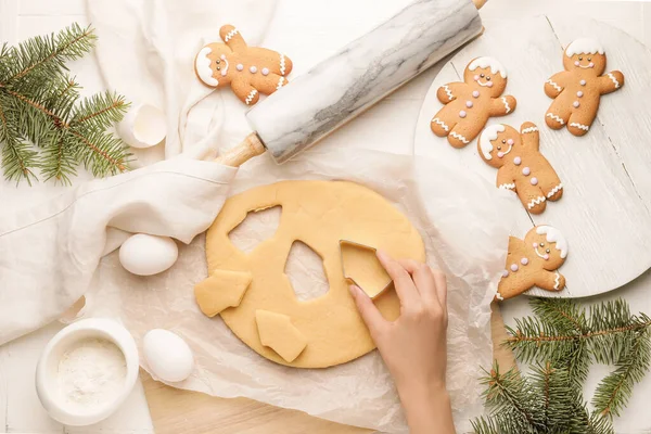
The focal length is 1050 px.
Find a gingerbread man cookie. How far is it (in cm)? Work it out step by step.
Location: (241, 66)
Opposite edges: (196, 55), (286, 79)
Span in the image = √((286 - 196)² + (79 - 55)²) = 93 px
Physical span ≈ 9.5 cm
Distance from the camera = focal length · physical span / span in the image = 1050 · 9.5 / 93 = 107.3 cm
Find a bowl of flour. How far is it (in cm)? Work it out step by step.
Location: (87, 371)
Opposite edges: (52, 417), (122, 326)
Span in the image = √((122 - 52)² + (417 - 326)²) = 115 px
Physical span ≈ 10.6 cm
Distance from the camera = focal length · physical span / span in the image = 1050 · 10.6 / 115 = 96.8 cm
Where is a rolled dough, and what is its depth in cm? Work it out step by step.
Location: (323, 235)
Opposite edges: (241, 337), (375, 194)
Span in the image = √((375 - 241)² + (337 - 194)²) = 196 px
Physical span ≈ 19.5 cm
Distance from the camera = focal length · physical span / span in the image = 1050 · 19.5 / 196 = 104.5 cm
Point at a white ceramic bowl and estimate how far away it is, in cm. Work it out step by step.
Location: (58, 353)
Opposite edges: (49, 413), (118, 323)
Span in the image = √((118 - 49)² + (413 - 323)²) = 113 px
Physical span ≈ 10.5 cm
Distance from the camera = focal length · physical span / span in the image = 1050 · 10.5 / 113 = 97.6 cm
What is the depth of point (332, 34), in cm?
110.3
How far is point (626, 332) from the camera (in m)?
1.02
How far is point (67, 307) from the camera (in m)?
1.02
